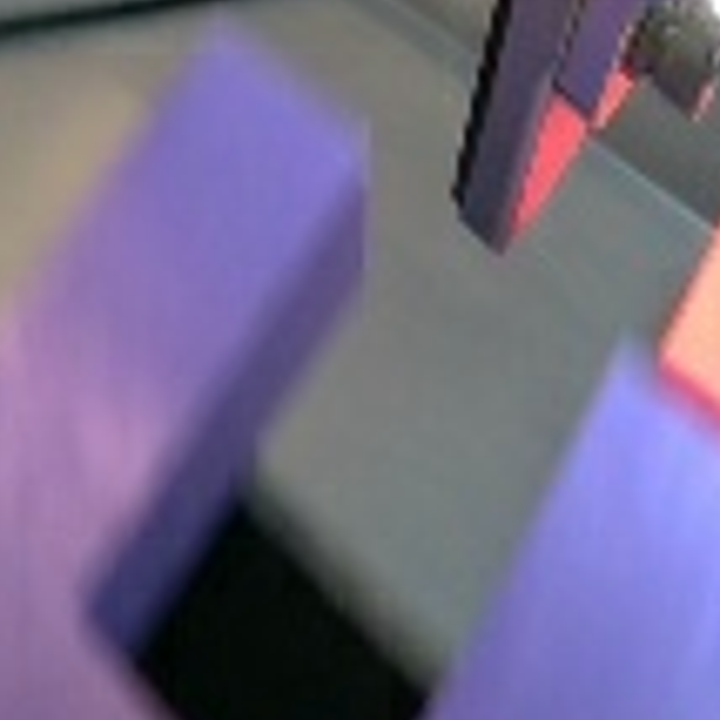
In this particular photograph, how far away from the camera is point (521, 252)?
1.379ft

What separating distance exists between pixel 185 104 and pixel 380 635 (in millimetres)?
66

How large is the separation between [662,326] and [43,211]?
0.250m

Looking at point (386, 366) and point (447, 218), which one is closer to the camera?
point (386, 366)

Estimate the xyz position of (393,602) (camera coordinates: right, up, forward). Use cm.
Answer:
(0.7, -4.1, 25.1)

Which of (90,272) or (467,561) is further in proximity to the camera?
(467,561)

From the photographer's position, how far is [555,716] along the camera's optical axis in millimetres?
129

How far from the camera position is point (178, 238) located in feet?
0.485

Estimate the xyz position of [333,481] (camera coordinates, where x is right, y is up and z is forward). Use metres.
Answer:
(-0.007, -0.022, 0.270)

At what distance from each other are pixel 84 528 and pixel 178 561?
0.028 meters

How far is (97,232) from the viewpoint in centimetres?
14.8

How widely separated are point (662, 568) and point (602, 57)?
0.165 ft

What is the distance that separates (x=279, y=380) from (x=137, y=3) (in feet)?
0.937

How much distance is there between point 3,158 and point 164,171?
167 millimetres

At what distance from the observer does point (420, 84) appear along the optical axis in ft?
1.658

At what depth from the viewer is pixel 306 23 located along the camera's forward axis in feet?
1.621

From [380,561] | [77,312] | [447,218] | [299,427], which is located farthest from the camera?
[447,218]

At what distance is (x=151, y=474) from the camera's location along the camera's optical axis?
0.136 metres

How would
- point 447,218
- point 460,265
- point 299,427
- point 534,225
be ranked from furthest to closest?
point 534,225 → point 447,218 → point 460,265 → point 299,427

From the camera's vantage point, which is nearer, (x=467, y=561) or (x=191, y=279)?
(x=191, y=279)

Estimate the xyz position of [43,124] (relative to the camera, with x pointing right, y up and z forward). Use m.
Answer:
(-0.100, 0.056, 0.322)

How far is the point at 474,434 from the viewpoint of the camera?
31.5 centimetres

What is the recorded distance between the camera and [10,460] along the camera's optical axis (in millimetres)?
137
